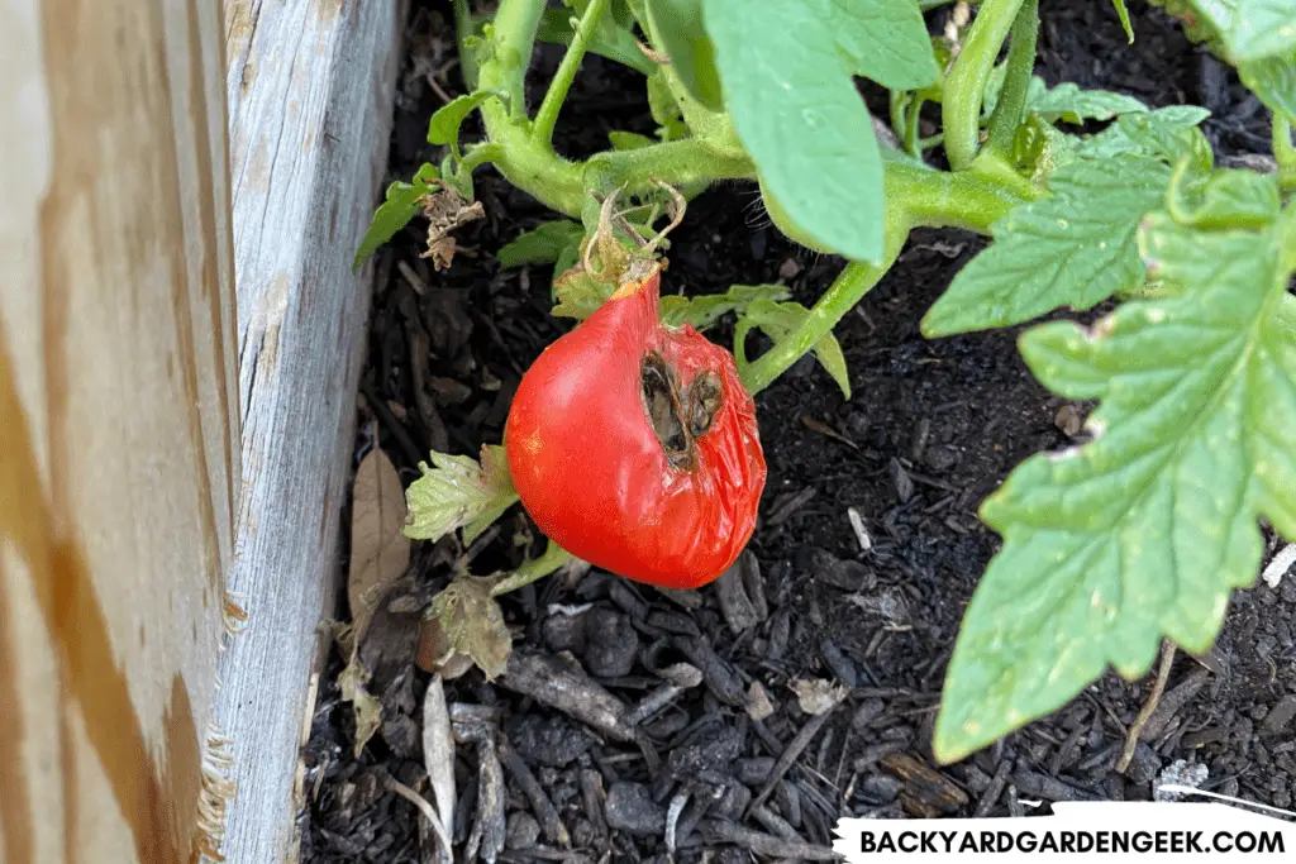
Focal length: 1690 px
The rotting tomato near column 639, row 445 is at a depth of 0.402 m.
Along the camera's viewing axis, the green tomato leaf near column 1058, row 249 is 0.362 m out.
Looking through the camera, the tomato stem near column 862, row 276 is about 0.426 m away.
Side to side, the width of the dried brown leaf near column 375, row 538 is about 0.017 m.
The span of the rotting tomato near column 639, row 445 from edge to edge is 0.061 m.
